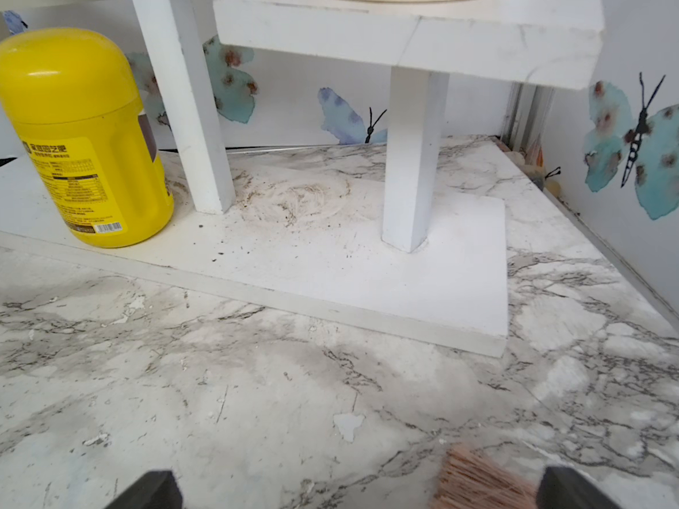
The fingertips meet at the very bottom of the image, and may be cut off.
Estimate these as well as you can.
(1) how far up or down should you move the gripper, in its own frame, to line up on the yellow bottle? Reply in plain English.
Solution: Measured in the wrist cam image, the yellow bottle's vertical distance from the end effector's aim line is 0.055 metres up.
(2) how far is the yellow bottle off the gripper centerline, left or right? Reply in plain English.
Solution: To be in line with the yellow bottle, the fingertips should slide 0.155 metres left.
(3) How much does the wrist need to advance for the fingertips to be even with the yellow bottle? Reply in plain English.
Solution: Looking down the gripper's axis, the fingertips are behind the yellow bottle by 0.173 metres.
